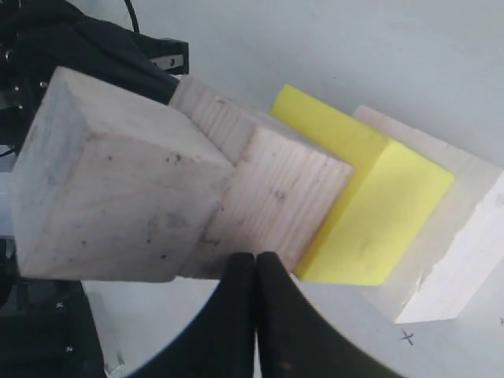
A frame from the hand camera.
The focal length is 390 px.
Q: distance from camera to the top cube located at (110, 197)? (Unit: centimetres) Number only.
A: 8.7
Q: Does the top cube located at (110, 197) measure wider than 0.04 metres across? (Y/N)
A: Y
